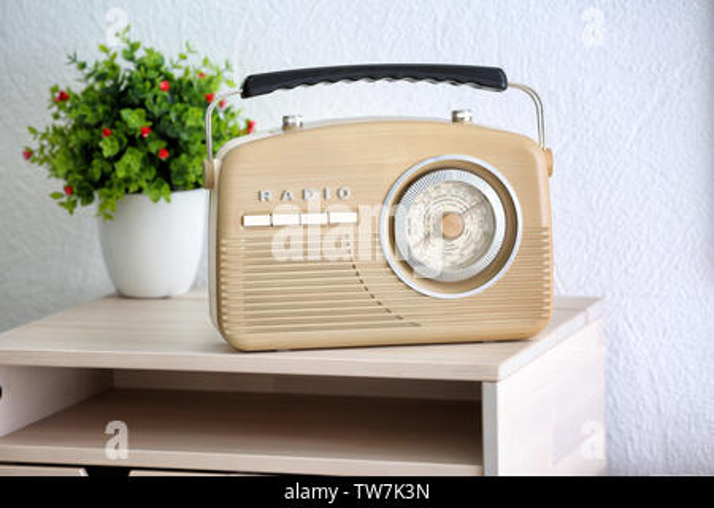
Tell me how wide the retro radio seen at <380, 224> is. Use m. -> I'd say 0.271m.
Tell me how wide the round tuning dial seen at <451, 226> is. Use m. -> I'd say 0.117m.
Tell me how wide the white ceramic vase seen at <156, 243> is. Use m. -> I'd say 0.103m.
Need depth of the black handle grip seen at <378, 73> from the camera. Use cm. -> Roughly 124.2cm.
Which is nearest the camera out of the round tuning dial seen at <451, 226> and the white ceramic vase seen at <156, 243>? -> Going with the round tuning dial.
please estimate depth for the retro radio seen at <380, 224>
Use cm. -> The depth is 120.6cm.
